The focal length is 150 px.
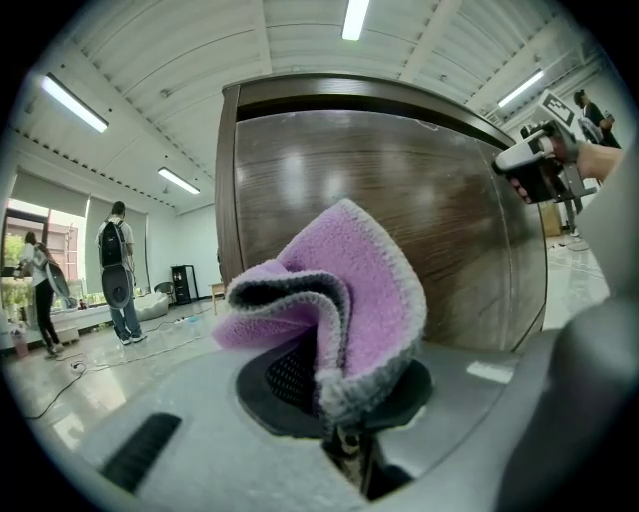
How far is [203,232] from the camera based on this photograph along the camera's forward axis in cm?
365.6

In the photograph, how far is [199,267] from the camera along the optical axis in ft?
11.789

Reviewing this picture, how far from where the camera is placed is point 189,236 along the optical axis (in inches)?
140.27

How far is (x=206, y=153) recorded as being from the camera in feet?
7.141

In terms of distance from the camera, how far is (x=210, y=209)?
3731 millimetres

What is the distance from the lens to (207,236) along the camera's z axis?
3674 mm

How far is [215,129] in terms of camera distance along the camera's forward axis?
1.764 meters

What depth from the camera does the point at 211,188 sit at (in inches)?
121.19

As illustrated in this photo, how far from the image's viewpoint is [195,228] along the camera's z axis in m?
3.612
